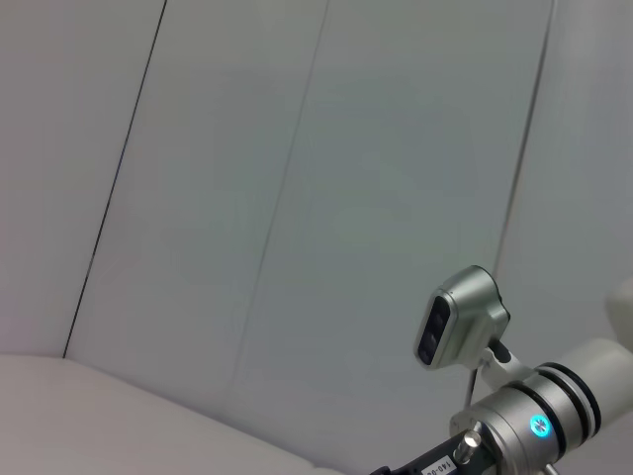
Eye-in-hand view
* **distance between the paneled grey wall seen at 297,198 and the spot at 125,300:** 40.5 centimetres
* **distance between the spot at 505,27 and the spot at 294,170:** 39.9 centimetres
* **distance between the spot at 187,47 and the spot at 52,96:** 28.1 centimetres
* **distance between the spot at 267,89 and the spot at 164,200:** 29.1 centimetres
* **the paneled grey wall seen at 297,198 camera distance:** 102.9 centimetres
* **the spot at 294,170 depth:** 104.3 centimetres
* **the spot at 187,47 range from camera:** 121.7 centimetres
